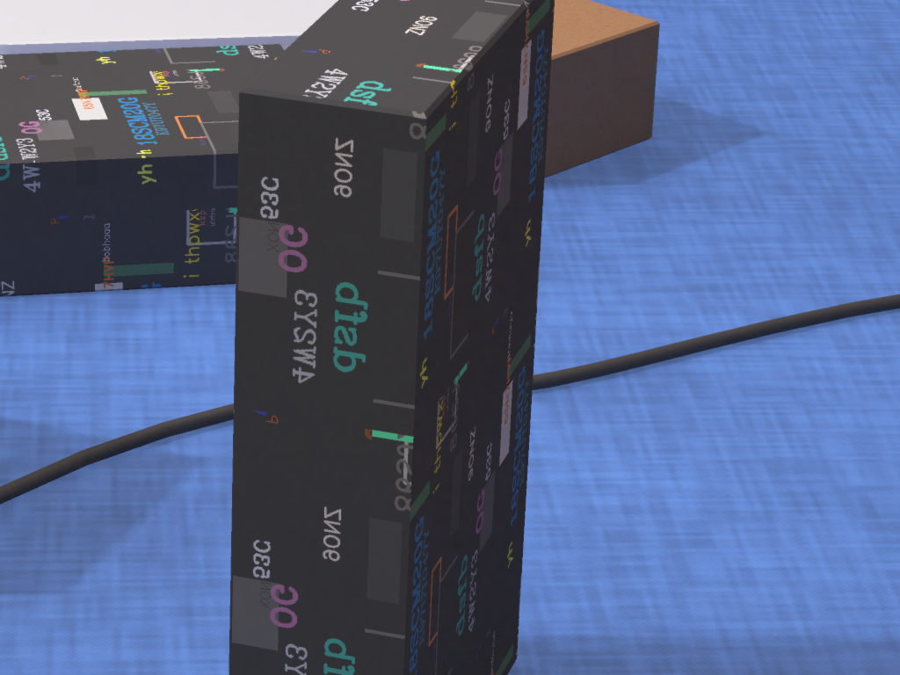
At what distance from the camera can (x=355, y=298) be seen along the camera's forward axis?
622 millimetres

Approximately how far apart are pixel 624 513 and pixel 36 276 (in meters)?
0.20

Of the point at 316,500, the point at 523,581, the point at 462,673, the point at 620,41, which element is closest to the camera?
the point at 316,500

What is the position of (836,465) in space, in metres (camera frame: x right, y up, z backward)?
(0.098, -0.032, -0.849)

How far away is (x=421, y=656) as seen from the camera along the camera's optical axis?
662mm

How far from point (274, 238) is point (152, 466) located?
0.722 feet

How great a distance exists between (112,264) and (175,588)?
0.17 m

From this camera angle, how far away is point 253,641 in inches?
25.87

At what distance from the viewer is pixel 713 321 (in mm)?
930

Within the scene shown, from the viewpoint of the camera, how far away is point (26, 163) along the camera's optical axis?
0.91 metres

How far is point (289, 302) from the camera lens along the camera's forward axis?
0.63 meters

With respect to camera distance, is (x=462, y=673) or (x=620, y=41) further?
(x=620, y=41)

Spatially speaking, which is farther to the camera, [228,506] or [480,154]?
[228,506]

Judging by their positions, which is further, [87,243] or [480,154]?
[87,243]

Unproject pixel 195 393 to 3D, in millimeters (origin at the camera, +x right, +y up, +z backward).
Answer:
(-66, -14, -872)

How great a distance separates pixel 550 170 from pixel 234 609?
390 mm

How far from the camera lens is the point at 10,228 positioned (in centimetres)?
91.6

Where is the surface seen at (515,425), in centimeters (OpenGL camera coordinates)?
(1.4, -1.9, -71.2)

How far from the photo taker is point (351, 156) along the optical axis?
0.61 metres

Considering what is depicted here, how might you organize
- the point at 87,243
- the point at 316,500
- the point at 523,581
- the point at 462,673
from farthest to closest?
the point at 87,243 → the point at 523,581 → the point at 462,673 → the point at 316,500

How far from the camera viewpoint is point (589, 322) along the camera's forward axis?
0.93 m

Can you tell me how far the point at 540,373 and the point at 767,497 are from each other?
0.08 m

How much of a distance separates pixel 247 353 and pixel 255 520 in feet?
0.11
